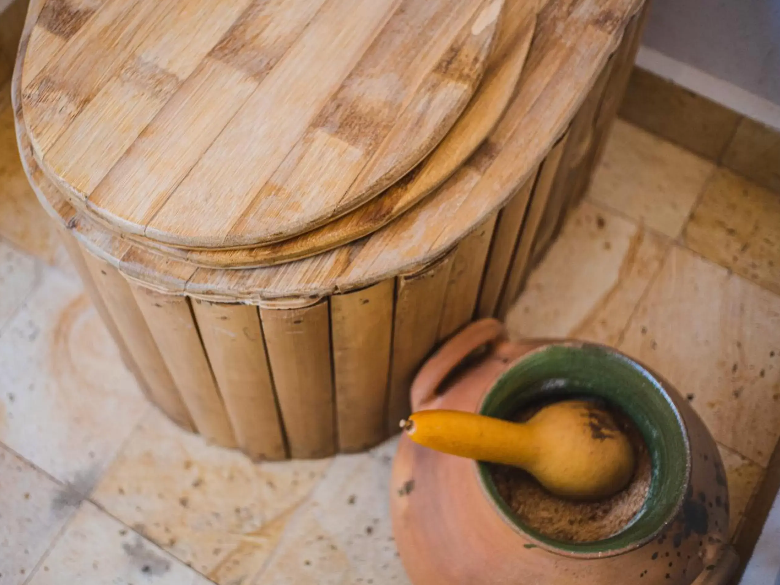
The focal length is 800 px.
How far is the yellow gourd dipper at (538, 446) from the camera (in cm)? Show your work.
Edge pixels: (414, 443), (621, 429)
Actual size ≈ 23.8 cm
Size in pixels = √((621 - 414)² + (443 - 429)²) = 207 px
Depth = focal length · actual size / size in pixels = 800 · 23.8 / 207 = 92.0 cm
